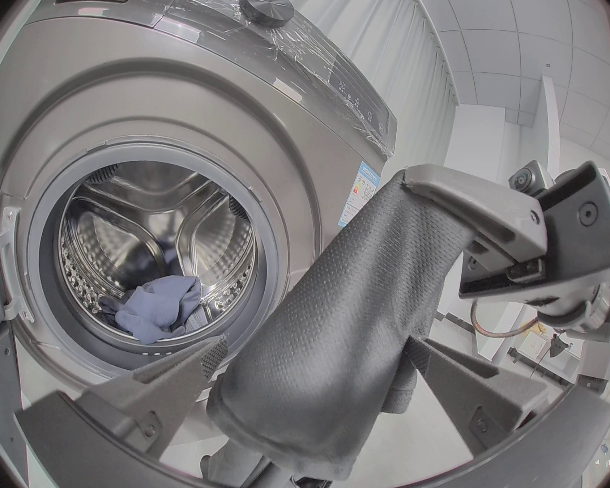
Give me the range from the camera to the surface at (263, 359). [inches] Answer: 2.9 in
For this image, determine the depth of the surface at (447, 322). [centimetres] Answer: 188.3 cm
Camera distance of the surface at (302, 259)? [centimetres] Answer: 28.9 cm
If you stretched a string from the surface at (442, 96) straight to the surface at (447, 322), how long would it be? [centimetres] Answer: 274.4 cm
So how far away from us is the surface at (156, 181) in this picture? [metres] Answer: 0.337 m
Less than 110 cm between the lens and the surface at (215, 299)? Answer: Yes
